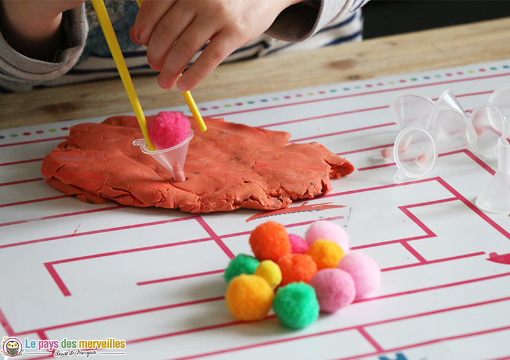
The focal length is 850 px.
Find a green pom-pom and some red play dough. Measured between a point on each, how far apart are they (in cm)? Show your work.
Green pom-pom: at (296, 305), depth ≈ 41.2 cm
Red play dough: at (207, 167), depth ≈ 54.2 cm
Difference in the image plane ≈ 8.6 cm
Depth difference = 54.2 - 41.2 = 13.0 cm
Distance = √(difference in the image plane² + depth difference²) = √(8.6² + 13.0²) = 15.6 cm
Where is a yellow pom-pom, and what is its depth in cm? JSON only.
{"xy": [249, 297], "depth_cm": 41.9}
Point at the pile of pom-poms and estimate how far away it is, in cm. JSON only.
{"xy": [298, 274], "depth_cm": 42.9}
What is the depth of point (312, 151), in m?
0.562
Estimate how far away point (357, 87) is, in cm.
66.9
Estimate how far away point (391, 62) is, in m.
0.709
